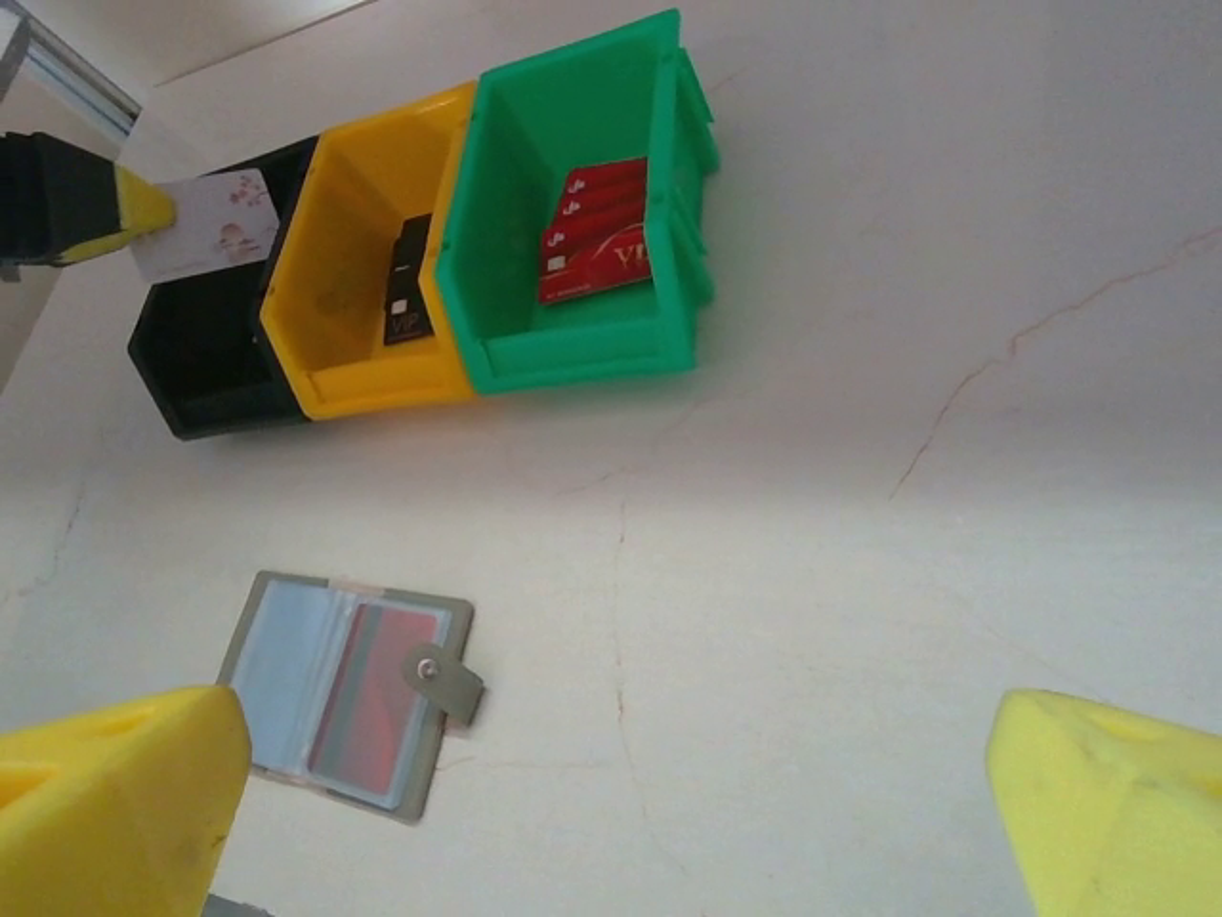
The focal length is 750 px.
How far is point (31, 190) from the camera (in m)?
0.38
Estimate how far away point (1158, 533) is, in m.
0.26
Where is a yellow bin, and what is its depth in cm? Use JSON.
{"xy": [384, 170], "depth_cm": 47.8}
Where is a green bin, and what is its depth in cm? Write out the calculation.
Pixel: (613, 96)
Edges: (450, 218), (702, 187)
Span in pixels = sqrt((702 - 450)**2 + (218 - 187)**2) = 254 px
Actual span ~ 13.2 cm
Depth = focal length * actual span / span in pixels = 750 * 13.2 / 254 = 39.0 cm
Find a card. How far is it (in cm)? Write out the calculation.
Pixel: (226, 224)
Edges: (136, 239), (273, 210)
Span in pixels = sqrt((273 - 136)**2 + (239 - 210)**2) = 140 px
Actual span ~ 7.8 cm
Depth = focal length * actual span / span in pixels = 750 * 7.8 / 140 = 41.8 cm
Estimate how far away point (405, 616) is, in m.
0.39
